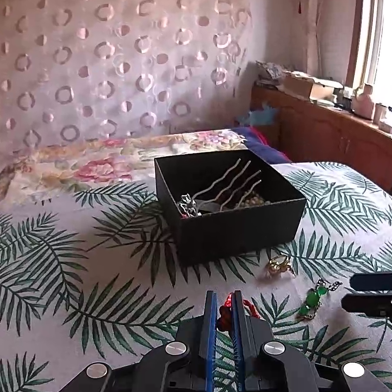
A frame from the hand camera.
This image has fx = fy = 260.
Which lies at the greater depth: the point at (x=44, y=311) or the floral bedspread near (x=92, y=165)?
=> The floral bedspread near (x=92, y=165) is the more distant one.
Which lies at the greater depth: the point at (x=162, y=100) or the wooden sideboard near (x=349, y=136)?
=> The point at (x=162, y=100) is the more distant one.
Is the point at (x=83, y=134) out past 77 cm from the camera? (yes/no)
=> Yes
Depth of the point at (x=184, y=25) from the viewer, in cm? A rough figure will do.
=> Its depth is about 171 cm.
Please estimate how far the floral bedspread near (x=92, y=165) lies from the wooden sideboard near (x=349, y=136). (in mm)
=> roughly 1415 mm
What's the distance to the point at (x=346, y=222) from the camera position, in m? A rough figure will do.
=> It's roughly 0.30 m from the lens.
